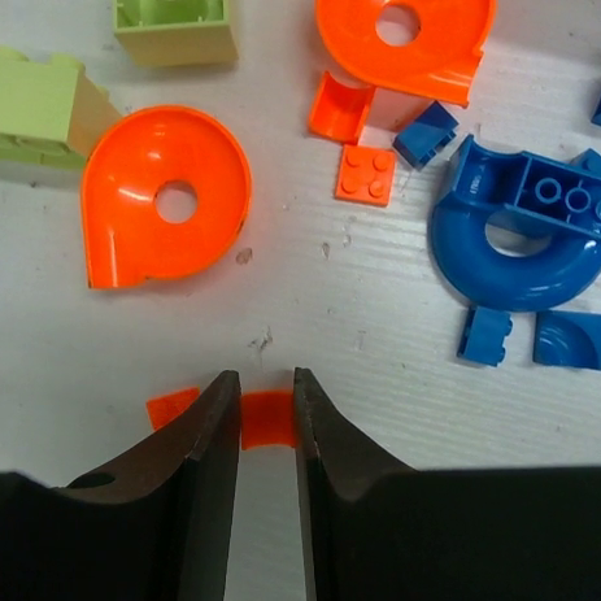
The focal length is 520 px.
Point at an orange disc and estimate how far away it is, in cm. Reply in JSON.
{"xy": [160, 146], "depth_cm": 14.3}
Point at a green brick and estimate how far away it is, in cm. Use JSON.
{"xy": [162, 33], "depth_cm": 13.6}
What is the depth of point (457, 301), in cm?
15.1
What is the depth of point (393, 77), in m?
0.137
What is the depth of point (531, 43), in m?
0.151
